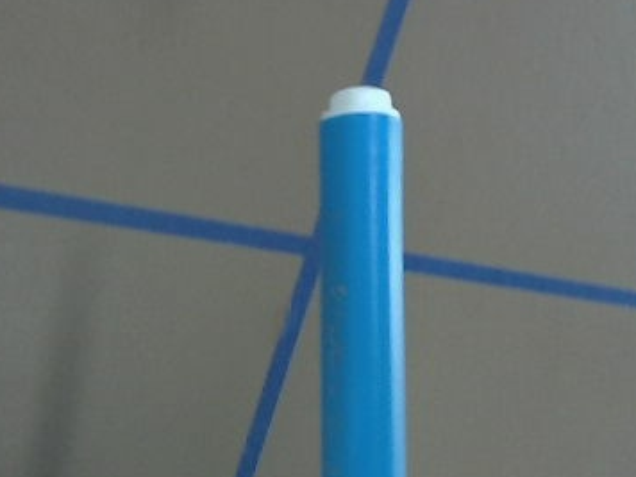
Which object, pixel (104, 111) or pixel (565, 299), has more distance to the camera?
pixel (565, 299)

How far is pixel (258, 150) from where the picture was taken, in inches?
14.0

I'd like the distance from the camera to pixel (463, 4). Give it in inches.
14.6

